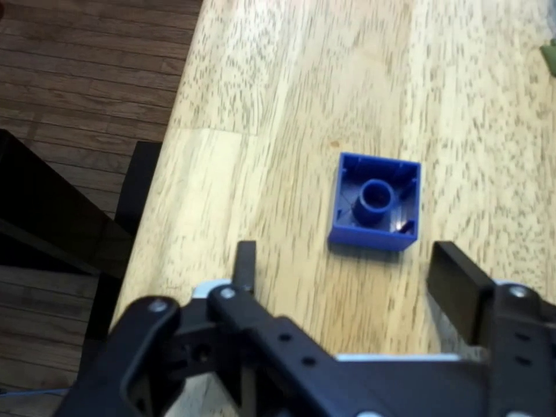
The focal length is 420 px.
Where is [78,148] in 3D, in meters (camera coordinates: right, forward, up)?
(-0.576, 1.213, 0.173)

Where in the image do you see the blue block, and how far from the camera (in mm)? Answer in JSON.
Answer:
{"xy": [375, 202], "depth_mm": 171}

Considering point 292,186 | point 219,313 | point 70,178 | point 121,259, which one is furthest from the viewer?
point 70,178

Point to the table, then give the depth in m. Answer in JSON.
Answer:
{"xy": [288, 191], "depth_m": 0.182}

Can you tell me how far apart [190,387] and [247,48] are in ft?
0.502

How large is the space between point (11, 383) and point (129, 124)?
0.740 meters

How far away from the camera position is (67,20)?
53.22 inches

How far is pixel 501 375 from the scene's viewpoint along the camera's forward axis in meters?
0.081

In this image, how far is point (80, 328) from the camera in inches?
41.50

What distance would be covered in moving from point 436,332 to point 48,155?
128.2cm

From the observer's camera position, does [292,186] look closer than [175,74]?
Yes

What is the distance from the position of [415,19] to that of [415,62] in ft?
0.081

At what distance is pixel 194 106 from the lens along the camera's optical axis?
0.643ft

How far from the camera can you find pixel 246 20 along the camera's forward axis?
0.210m

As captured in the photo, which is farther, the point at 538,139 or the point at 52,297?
the point at 52,297

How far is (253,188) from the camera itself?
183mm

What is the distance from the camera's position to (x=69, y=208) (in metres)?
0.639

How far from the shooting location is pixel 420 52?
0.204m

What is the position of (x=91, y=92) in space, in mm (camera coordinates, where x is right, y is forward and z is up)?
(-562, 1271, 349)
